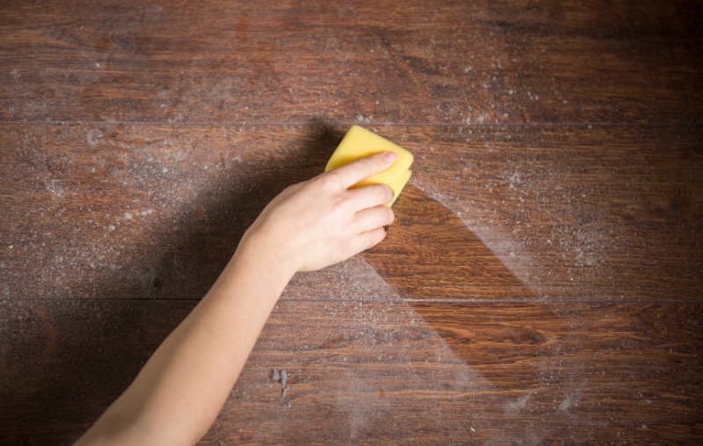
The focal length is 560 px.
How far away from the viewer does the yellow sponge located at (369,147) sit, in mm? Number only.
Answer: 483
